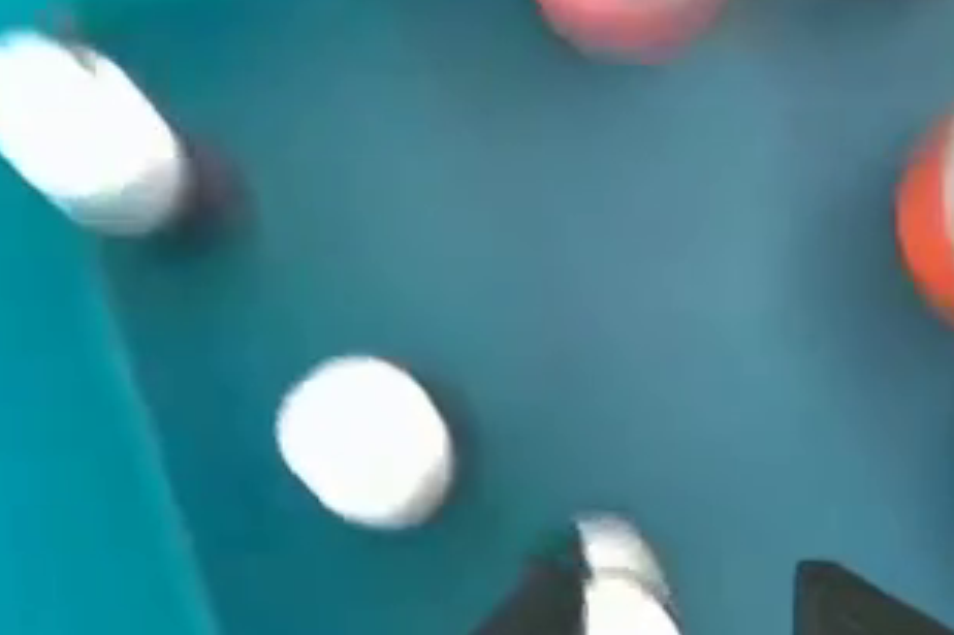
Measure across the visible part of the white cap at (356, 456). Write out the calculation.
True size ≈ 1.8 cm
Edges: (316, 496), (424, 389)
Apparent size = √((424 − 316)² + (496 − 389)²) = 152 px
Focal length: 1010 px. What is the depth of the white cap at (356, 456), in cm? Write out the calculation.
Depth = focal length × true size / apparent size = 1010 × 1.8 / 152 = 12.0 cm
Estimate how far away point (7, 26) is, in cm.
15.0
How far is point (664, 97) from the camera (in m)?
0.163
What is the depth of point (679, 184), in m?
0.163
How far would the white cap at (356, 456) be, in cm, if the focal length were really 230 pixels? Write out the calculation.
Depth = focal length × true size / apparent size = 230 × 1.8 / 152 = 2.7 cm
